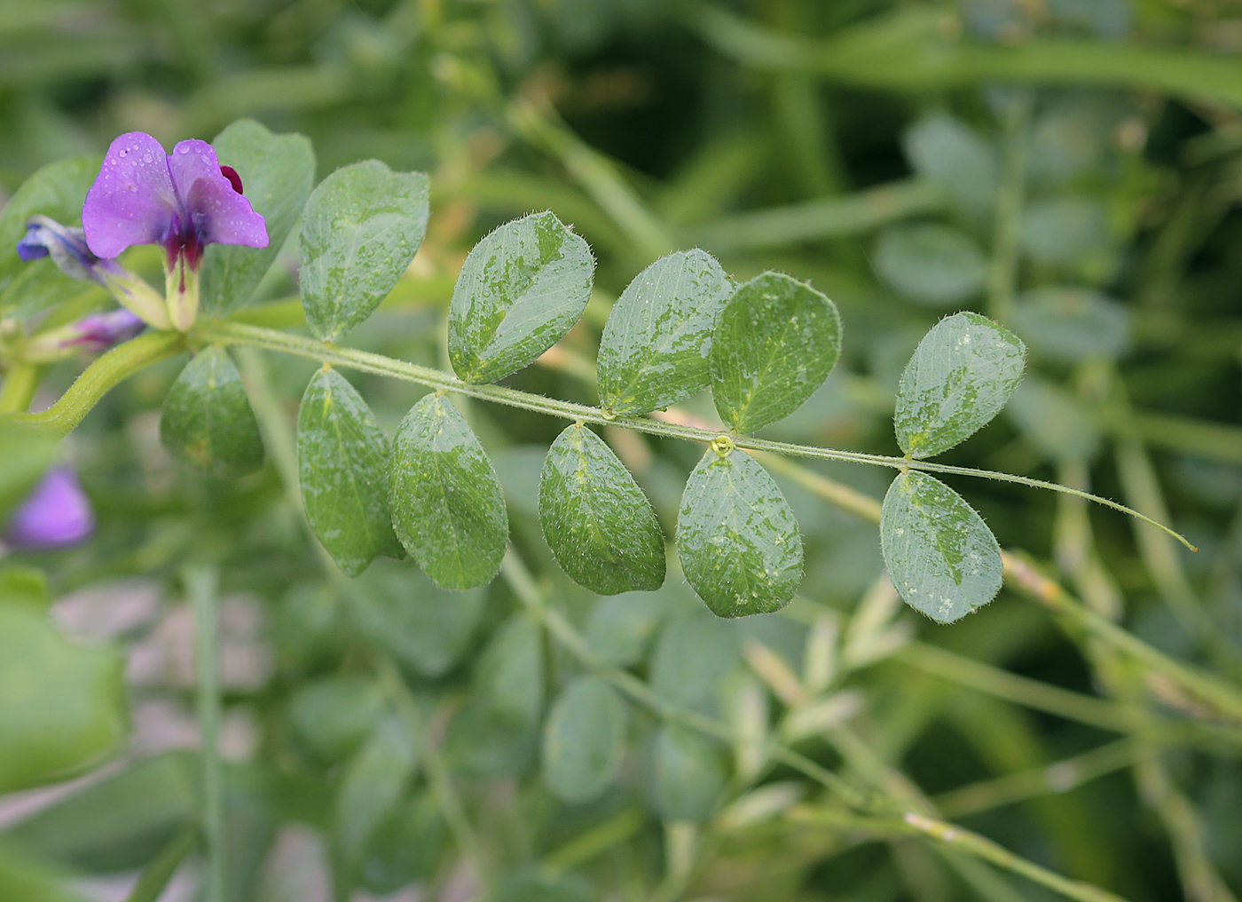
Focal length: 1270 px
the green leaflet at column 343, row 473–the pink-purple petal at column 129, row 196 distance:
27 millimetres
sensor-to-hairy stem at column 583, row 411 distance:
100 millimetres
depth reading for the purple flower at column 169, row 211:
99 millimetres
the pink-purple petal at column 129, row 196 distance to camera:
97 millimetres
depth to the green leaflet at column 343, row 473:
107 millimetres
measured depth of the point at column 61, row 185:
113 millimetres
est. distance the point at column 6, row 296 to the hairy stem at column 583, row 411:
56 millimetres
